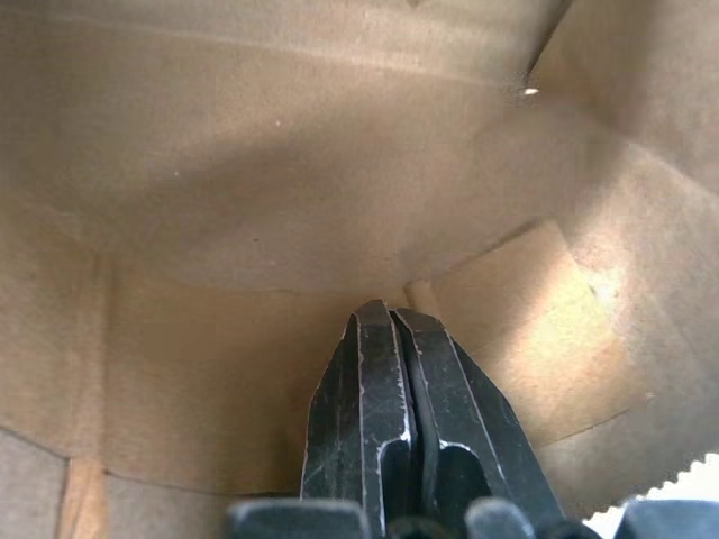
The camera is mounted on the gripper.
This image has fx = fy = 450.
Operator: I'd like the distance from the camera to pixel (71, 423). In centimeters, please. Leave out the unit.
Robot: 7.8
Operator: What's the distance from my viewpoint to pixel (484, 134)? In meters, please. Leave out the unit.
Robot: 0.120
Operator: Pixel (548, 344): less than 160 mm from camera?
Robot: yes
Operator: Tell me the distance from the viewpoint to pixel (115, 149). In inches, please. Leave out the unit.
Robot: 3.9
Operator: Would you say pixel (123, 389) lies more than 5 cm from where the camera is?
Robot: yes
